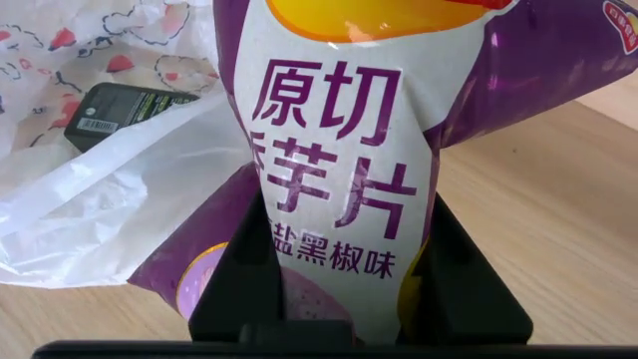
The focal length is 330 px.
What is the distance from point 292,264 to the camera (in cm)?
7.5

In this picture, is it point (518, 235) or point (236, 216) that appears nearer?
point (236, 216)

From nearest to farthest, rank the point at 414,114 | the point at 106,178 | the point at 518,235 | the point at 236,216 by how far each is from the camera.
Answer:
the point at 414,114 < the point at 236,216 < the point at 106,178 < the point at 518,235

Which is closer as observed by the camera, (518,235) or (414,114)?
(414,114)

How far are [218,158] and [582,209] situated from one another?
1.020 ft

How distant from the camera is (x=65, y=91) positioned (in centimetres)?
31.3

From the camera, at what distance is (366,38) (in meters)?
0.069

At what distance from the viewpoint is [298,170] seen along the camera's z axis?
2.86 inches

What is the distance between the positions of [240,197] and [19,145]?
0.903 ft

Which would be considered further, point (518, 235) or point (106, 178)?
point (518, 235)

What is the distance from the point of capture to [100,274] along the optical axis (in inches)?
7.44

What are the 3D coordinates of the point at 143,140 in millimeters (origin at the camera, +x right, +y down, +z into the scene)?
(-92, -21, 173)

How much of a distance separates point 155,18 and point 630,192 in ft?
1.595

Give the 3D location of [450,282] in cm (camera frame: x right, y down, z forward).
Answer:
(3.0, 2.3, 7.3)

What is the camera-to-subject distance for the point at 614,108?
322 mm

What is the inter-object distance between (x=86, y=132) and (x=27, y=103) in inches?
3.06

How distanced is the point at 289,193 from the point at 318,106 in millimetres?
21

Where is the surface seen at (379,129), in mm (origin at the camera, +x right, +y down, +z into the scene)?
(13, -10, 68)

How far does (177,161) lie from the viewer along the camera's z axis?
18.2 centimetres

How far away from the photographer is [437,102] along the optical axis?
6.9 centimetres

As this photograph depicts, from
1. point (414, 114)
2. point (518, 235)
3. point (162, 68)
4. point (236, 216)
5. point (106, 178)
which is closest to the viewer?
point (414, 114)

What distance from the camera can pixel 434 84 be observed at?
0.224ft

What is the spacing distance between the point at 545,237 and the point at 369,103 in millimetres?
280
